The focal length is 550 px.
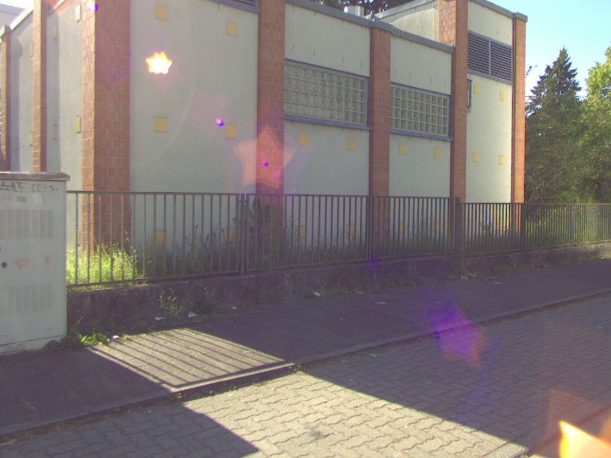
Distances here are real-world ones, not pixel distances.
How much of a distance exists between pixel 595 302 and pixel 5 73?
11960mm

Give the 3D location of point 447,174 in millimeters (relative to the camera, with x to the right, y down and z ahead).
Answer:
(3314, -1238, 12640)

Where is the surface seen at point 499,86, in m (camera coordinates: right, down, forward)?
(5.03, -3.54, 13.91)

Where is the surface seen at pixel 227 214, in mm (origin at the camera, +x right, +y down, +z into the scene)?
(-1257, -229, 8886)

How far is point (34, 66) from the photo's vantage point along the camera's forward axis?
970 centimetres

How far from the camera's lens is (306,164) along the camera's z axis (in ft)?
32.6

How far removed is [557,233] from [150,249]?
10.0m

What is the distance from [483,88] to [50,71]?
9770 mm

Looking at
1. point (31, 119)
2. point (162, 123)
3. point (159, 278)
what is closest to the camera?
point (159, 278)

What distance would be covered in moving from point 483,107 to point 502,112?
955 mm

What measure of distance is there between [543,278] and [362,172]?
3905 millimetres

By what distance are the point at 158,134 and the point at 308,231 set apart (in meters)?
3.26

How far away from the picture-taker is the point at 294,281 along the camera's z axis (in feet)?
25.6

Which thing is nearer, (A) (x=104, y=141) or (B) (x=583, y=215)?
(A) (x=104, y=141)

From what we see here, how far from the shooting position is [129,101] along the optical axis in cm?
769

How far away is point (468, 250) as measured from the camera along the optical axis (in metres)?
10.9

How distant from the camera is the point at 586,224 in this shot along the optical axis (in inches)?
553

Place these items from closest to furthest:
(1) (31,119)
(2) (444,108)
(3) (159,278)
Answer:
(3) (159,278) → (1) (31,119) → (2) (444,108)

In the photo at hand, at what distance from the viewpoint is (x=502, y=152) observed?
14119mm

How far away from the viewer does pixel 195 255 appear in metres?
6.96

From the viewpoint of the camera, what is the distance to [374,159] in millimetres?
10942

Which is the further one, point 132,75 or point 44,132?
point 44,132

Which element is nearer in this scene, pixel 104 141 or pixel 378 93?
pixel 104 141
